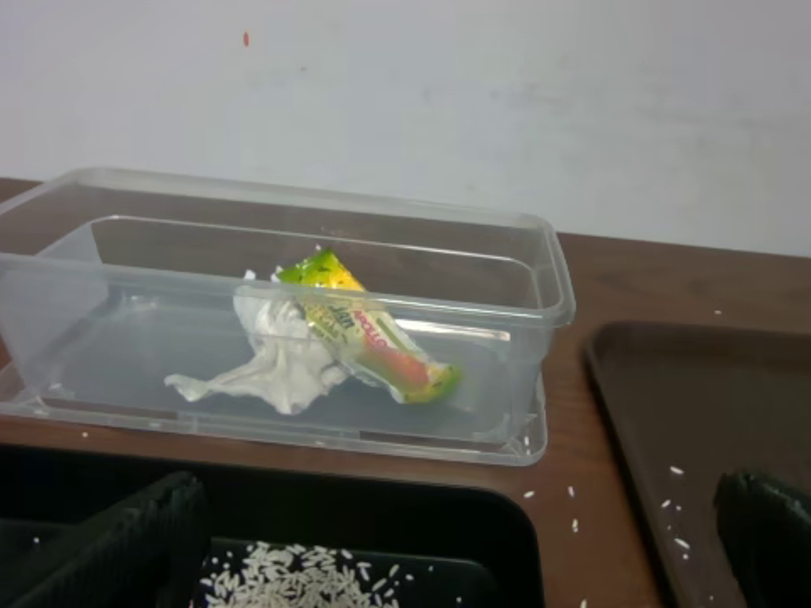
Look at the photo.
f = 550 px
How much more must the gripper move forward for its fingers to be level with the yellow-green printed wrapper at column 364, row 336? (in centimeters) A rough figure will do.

18 centimeters

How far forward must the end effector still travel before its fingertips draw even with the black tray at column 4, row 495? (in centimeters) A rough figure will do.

12 centimeters

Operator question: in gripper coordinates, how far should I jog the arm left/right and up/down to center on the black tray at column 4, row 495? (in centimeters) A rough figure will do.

Left 21 centimeters / down 12 centimeters

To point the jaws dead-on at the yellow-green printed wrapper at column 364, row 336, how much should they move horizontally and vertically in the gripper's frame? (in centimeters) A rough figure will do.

Left 5 centimeters / down 7 centimeters

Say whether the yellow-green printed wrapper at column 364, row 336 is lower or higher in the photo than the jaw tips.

Higher

